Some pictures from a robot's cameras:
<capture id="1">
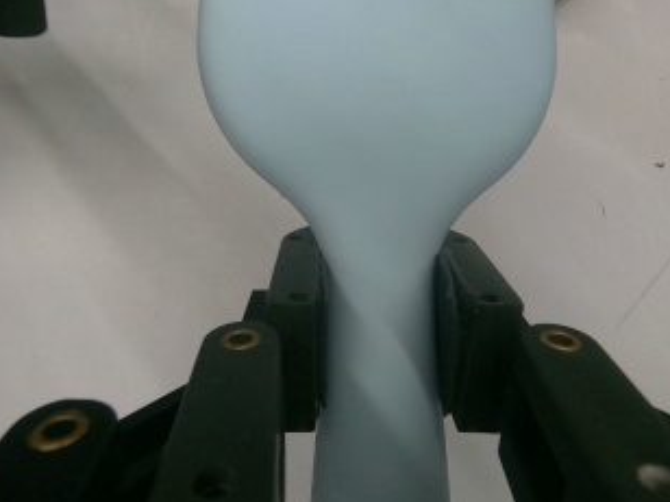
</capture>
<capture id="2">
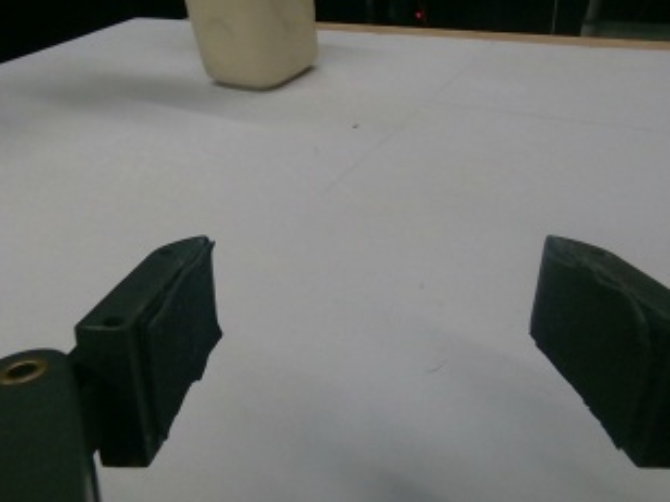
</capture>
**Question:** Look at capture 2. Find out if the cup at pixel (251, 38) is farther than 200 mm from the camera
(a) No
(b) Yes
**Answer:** b

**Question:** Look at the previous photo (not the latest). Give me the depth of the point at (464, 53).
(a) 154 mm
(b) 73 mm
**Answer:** b

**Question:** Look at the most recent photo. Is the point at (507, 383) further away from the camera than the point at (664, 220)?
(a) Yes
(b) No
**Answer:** b

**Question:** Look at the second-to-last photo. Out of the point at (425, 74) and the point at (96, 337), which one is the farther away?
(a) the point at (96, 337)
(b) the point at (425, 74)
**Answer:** a

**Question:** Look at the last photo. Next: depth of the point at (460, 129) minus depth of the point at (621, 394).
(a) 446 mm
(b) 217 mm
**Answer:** b

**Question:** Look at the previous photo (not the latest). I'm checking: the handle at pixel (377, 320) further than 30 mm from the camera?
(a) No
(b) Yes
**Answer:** b

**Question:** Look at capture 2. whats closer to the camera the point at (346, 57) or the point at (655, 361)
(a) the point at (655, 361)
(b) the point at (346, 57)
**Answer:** a

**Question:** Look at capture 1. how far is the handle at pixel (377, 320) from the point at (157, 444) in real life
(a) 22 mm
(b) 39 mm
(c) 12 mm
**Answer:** b

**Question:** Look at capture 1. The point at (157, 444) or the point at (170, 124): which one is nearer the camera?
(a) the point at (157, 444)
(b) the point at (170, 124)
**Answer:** a

